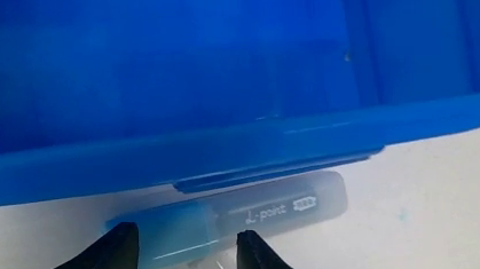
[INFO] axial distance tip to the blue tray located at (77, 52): 75 mm
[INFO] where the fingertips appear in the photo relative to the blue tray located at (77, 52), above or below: below
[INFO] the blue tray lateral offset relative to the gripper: 45 mm left
